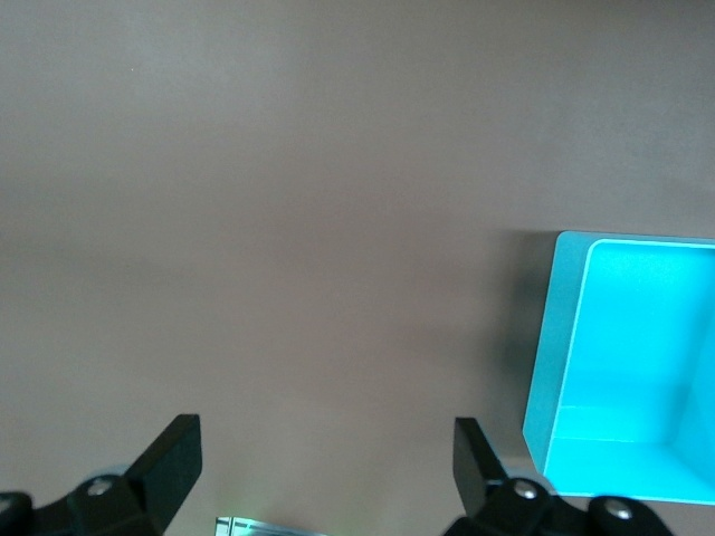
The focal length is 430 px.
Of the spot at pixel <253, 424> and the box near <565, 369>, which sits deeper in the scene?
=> spot at pixel <253, 424>
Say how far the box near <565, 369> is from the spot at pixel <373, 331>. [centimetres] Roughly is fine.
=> 24
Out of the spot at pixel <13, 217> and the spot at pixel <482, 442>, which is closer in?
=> spot at pixel <482, 442>
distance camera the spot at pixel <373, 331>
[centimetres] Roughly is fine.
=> 58
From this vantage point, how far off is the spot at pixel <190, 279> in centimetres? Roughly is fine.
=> 57
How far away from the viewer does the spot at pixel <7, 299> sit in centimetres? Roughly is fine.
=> 58
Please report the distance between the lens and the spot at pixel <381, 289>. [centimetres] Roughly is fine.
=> 57
